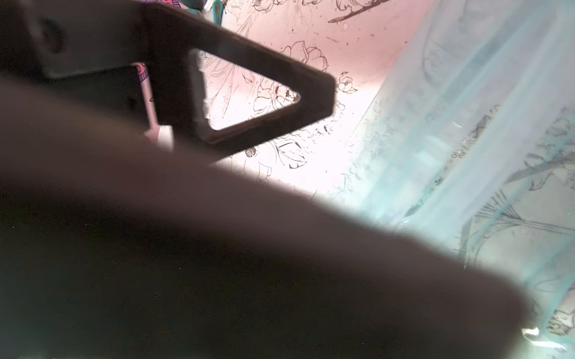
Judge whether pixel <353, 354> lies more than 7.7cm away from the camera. no
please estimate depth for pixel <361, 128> Around 22.8cm.
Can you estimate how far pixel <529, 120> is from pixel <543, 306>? Roughly 9.2cm.
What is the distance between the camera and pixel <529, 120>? Estimated at 15.6cm.
